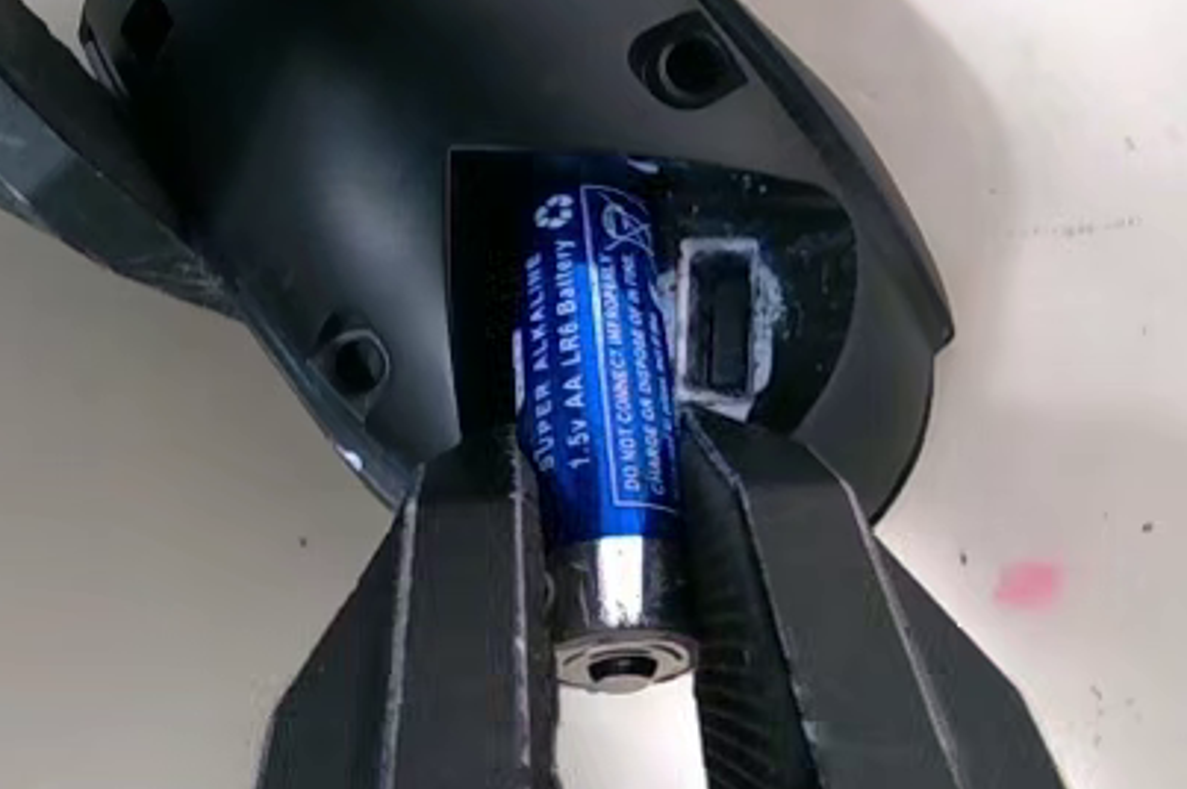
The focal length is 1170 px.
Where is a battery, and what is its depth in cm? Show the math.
Position in the image: (593, 384)
Edge pixels: (522, 442), (675, 431)
Apparent size = √((675 - 522)² + (442 - 431)²) = 153 px
True size ≈ 1.3 cm
Distance = focal length · true size / apparent size = 1170 · 1.3 / 153 = 9.9 cm
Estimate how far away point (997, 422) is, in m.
0.120
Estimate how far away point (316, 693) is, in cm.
6.7
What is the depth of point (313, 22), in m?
0.118
